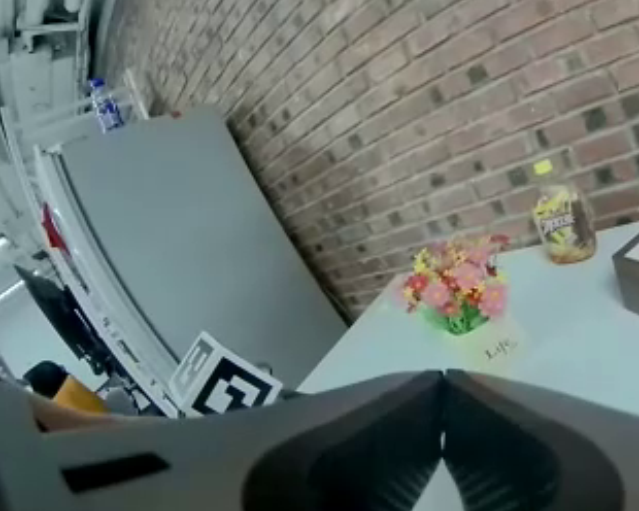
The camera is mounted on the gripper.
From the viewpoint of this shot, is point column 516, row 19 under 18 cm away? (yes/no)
no
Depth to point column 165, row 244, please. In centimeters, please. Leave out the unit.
90.4
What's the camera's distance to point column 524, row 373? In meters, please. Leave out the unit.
0.351
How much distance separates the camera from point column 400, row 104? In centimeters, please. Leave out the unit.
65.5
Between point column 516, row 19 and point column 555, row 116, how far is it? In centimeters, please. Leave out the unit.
20.7
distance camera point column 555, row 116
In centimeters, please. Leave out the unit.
43.6
